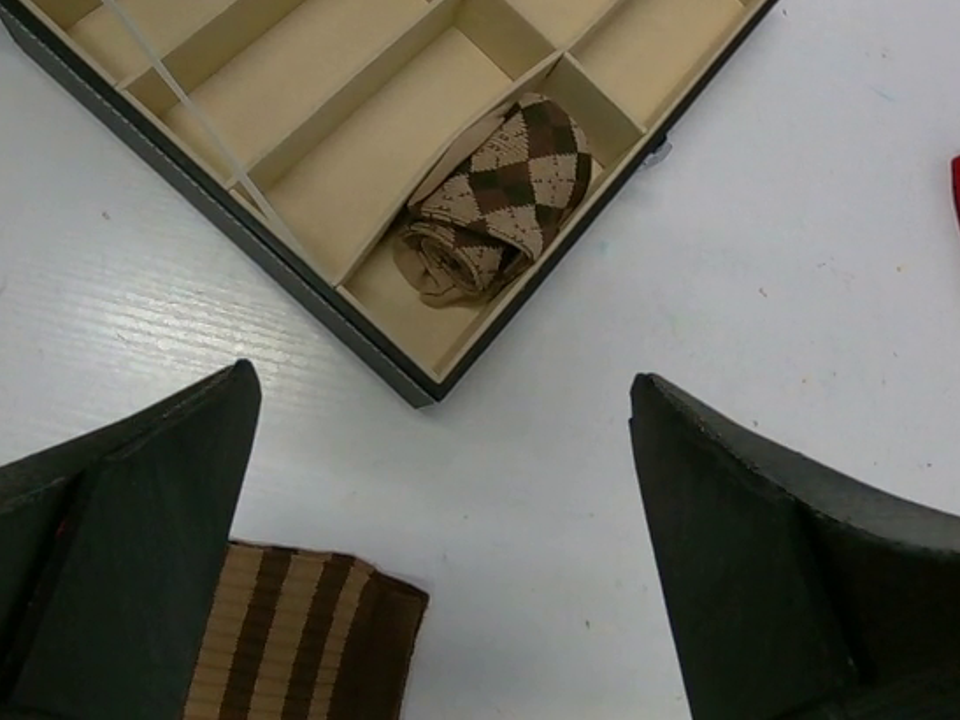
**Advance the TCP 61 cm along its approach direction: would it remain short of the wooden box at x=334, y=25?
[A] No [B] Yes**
[A]

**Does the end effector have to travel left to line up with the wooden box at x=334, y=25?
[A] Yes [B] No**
[A]

